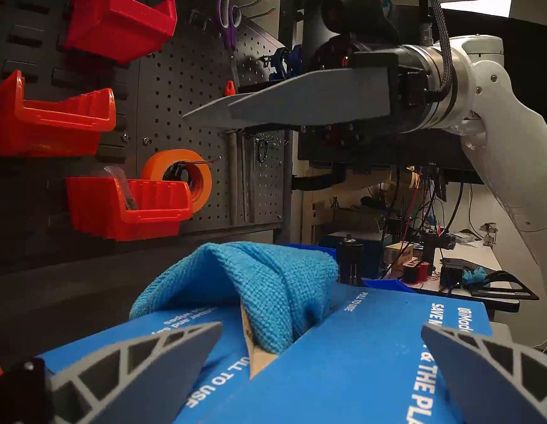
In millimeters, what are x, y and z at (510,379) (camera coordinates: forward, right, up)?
(53, 52, -37)

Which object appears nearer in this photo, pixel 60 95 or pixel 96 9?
pixel 96 9

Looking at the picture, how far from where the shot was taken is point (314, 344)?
0.133m

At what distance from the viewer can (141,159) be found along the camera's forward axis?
53.8 centimetres

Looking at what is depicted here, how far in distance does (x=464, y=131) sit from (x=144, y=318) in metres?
0.347

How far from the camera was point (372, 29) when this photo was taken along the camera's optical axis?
0.704 feet

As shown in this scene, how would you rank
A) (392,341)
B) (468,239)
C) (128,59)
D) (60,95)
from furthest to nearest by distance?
(468,239), (128,59), (60,95), (392,341)

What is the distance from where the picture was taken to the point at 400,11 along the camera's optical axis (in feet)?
2.039

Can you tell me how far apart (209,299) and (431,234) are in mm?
1174

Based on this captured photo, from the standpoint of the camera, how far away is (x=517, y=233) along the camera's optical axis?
6.260ft

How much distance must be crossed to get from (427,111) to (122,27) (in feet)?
1.213

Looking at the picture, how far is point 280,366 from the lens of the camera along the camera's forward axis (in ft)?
0.374

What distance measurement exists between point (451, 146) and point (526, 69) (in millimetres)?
247

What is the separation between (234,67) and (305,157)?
0.239m

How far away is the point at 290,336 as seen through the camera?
0.136m

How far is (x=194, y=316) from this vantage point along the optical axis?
16.5 cm

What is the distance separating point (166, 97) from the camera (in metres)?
0.571

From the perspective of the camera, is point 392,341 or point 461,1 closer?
point 392,341

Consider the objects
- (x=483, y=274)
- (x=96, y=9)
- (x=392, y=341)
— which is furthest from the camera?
(x=483, y=274)

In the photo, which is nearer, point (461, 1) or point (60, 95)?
point (60, 95)

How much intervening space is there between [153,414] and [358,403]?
0.207 feet

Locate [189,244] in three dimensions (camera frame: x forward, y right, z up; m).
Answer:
(0.632, -0.172, -0.064)

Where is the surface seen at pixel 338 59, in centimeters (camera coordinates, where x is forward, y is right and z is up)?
(21.3, 4.4, 10.8)
